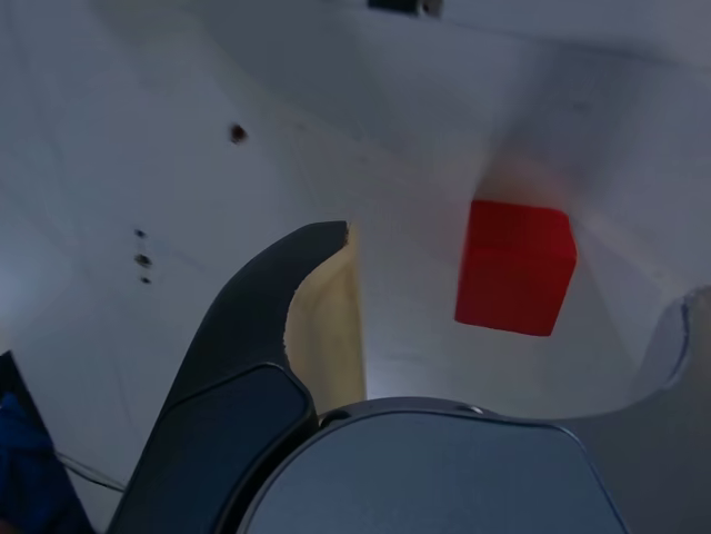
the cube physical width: 0.04 m
